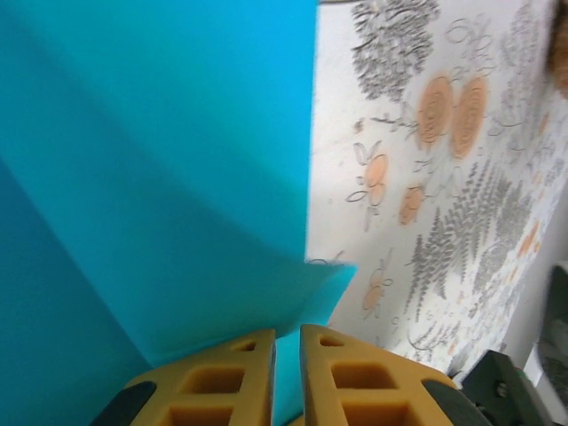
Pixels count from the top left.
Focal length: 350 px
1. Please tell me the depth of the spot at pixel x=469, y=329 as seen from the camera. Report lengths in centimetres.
I'd say 33.9 cm.
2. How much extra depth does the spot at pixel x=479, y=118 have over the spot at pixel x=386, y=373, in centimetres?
Just about 11.1 cm.
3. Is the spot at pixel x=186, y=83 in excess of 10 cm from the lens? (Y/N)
N.
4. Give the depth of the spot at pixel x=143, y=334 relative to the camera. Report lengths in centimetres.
I'd say 7.1 cm.
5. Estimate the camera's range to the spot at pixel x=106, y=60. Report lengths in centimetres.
The depth is 5.3 cm.
